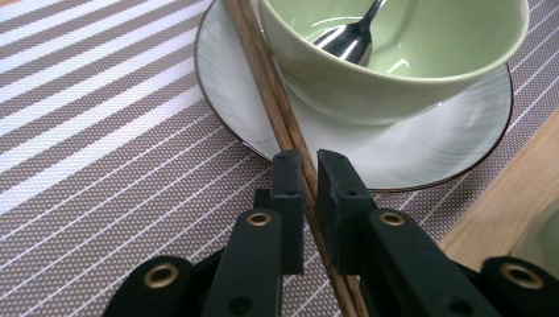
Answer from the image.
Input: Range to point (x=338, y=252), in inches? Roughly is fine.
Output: ~3 in.
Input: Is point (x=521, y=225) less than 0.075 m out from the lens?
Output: No.
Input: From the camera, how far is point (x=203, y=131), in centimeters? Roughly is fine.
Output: ~17 cm.
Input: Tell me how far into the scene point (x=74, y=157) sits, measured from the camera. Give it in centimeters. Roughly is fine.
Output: ~16 cm.
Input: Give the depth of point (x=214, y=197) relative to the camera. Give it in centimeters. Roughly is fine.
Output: ~15 cm.
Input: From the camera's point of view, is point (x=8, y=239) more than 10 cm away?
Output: Yes.
